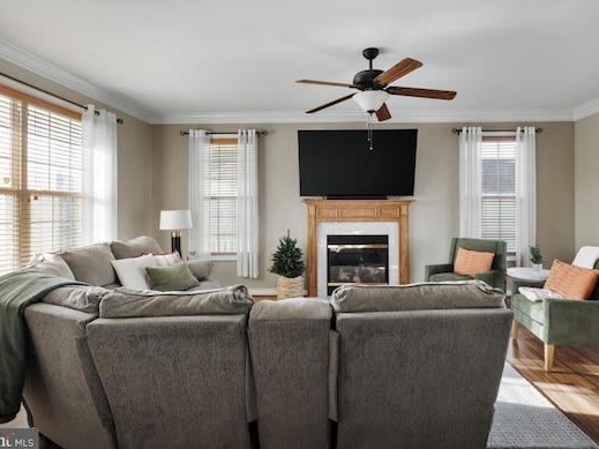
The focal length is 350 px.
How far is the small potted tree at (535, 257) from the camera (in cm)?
379.9
